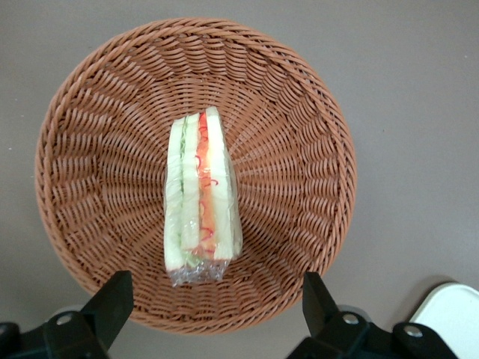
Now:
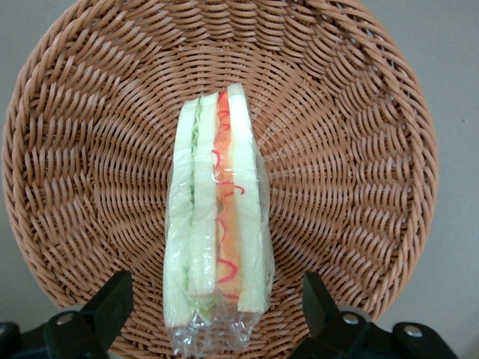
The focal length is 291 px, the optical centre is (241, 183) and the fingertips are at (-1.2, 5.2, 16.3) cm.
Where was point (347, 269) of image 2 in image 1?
[300, 244]
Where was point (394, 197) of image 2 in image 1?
[329, 187]
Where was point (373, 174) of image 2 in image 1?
[316, 171]
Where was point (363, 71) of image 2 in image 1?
[302, 97]
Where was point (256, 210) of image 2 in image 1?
[226, 195]
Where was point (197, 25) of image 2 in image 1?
[183, 63]
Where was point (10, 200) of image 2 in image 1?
[40, 196]
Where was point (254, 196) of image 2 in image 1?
[225, 186]
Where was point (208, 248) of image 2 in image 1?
[193, 217]
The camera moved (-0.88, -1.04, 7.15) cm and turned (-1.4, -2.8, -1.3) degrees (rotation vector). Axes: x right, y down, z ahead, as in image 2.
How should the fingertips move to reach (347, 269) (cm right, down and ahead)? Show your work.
Match in image 1: (300, 244)
Lens distortion: small
Without the rotation = (300, 244) rotated by (1.4, 2.8, 1.3) degrees = (313, 239)
Shift in x = 313 − 347 = -34 px
Pixels from centre = 313 − 241 = 72 px
Depth = (focal length × move right − pixels from centre × move ahead) ÷ shift = (291 × (-0.88) − 72 × 7.15) ÷ (-34) = (-256.08 − 514.8) ÷ (-34) = -770.88 ÷ (-34) = 22.7 cm
Right of the camera = (x − centre x) × depth ÷ focal length = (347 − 241) × 22.7 ÷ 291 = 8.3 cm
Down from the camera = (y − centre y) × depth ÷ focal length = (269 − 183) × 22.7 ÷ 291 = 6.7 cm
Offset = (right, down, depth) − fingertips = (8.3, 6.7, 22.7) − (-1.2, 5.2, 16.3) = (9.5, 1.5, 6.4) cm
Between the fingers? no
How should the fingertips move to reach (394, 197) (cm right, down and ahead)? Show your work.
Match in image 1: (329, 187)
Lens distortion: small
Without the rotation = (329, 187) rotated by (1.4, 2.8, 1.3) degrees = (345, 182)
Shift in x = 345 − 394 = -49 px
Pixels from centre = 345 − 241 = 104 px
Depth = (focal length × move right − pixels from centre × move ahead) ÷ shift = (291 × (-0.88) − 104 × 7.15) ÷ (-49) = (-256.08 − 743.6) ÷ (-49) = -999.68 ÷ (-49) = 20.4 cm
Right of the camera = (x − centre x) × depth ÷ focal length = (394 − 241) × 20.4 ÷ 291 = 10.7 cm
Down from the camera = (y − centre y) × depth ÷ focal length = (197 − 183) × 20.4 ÷ 291 = 1.0 cm
Offset = (right, down, depth) − fingertips = (10.7, 1.0, 20.4) − (-1.2, 5.2, 16.3) = (11.9, -4.2, 4.1) cm
Between the fingers? no
